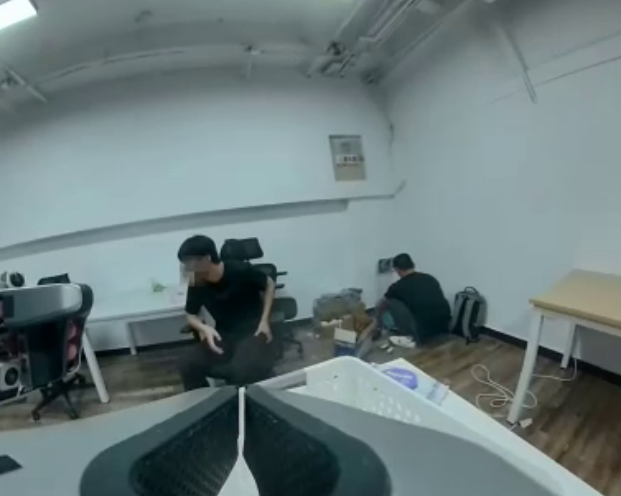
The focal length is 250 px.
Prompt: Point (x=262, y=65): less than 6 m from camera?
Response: yes

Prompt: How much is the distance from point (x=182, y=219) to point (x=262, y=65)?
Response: 2.10 m

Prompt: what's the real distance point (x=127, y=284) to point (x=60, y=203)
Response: 1.23 m

